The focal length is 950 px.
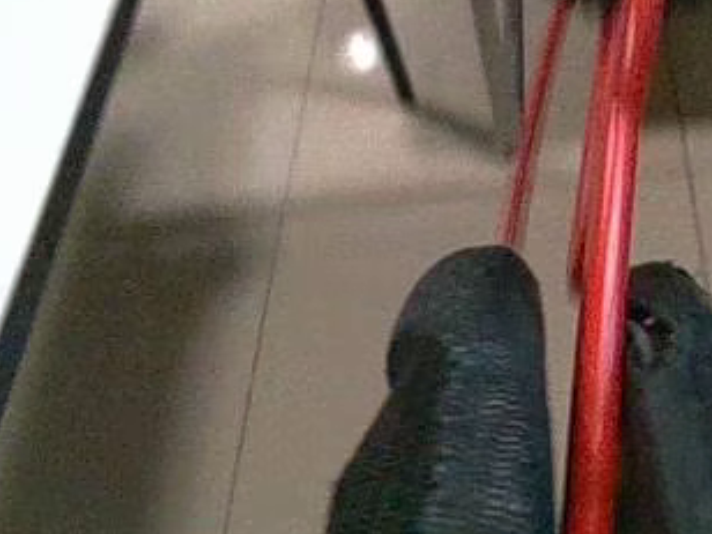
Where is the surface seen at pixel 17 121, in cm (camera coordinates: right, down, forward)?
(-14.5, -6.3, 42.5)

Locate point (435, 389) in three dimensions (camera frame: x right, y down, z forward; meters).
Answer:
(0.006, 0.009, 0.069)

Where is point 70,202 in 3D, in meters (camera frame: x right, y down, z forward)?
(-0.117, -0.027, 0.406)

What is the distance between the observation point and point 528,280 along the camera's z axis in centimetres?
8.4

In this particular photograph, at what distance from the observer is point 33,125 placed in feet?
1.380

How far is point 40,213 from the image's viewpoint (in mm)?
387

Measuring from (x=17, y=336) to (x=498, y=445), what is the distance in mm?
329

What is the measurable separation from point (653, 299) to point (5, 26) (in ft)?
1.489

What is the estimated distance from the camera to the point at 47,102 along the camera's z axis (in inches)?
16.79

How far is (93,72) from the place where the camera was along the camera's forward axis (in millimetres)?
434

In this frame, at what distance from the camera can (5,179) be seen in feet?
1.328

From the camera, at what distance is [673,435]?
0.065 m

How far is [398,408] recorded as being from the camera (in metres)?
0.071

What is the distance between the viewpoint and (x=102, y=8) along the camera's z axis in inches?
18.05
